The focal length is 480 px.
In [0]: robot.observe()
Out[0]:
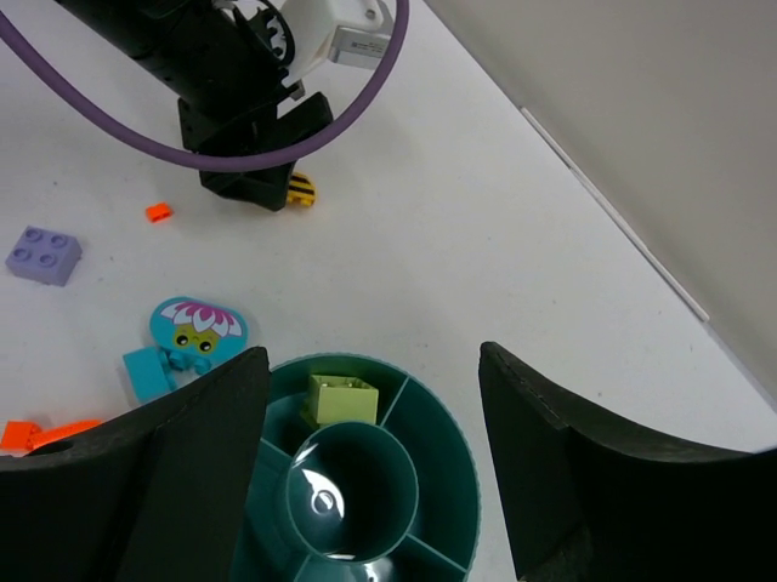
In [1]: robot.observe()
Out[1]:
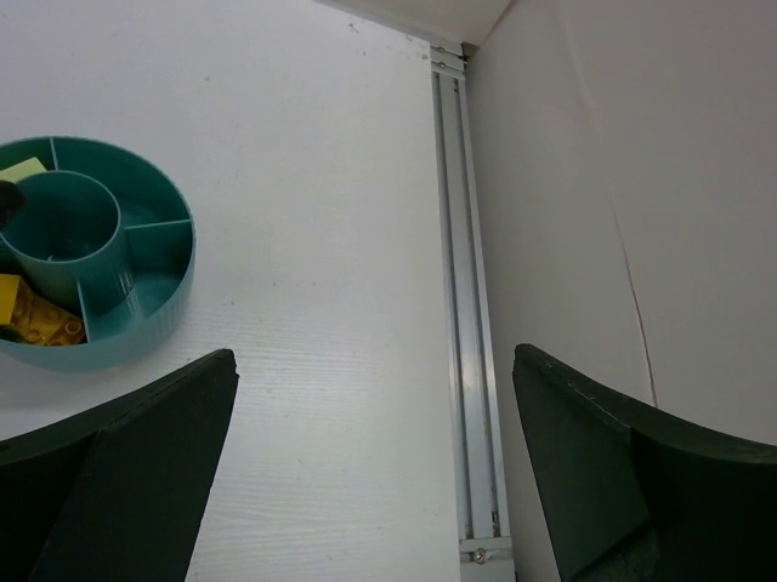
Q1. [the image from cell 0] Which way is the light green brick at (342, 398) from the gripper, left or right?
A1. left

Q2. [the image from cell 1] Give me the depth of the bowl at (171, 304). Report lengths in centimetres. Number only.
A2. 31.2

